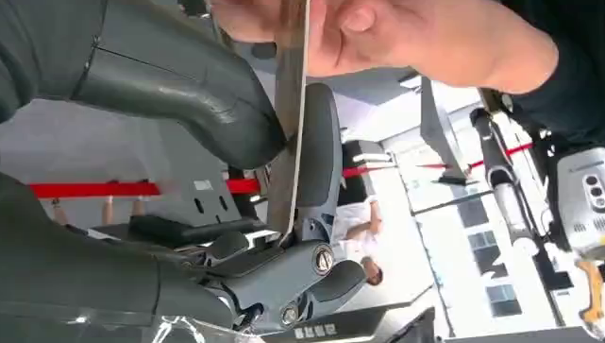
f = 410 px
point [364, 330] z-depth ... 515.3 cm
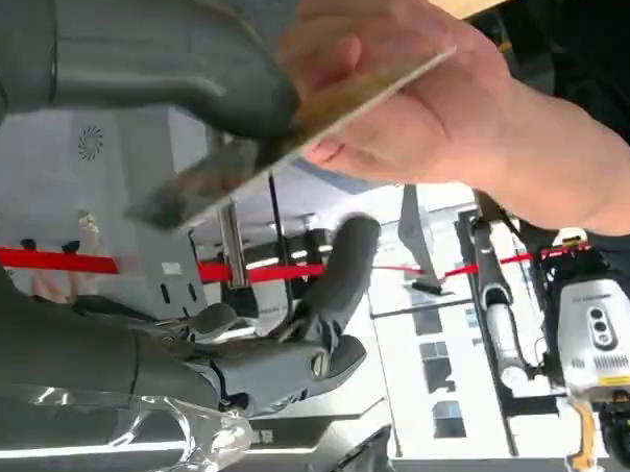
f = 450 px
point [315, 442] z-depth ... 497.8 cm
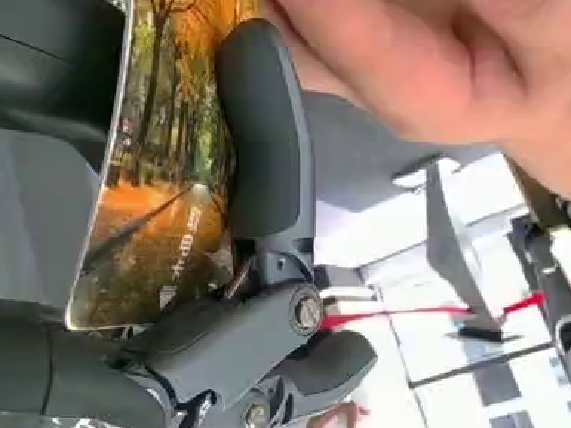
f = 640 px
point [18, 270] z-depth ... 108.0 cm
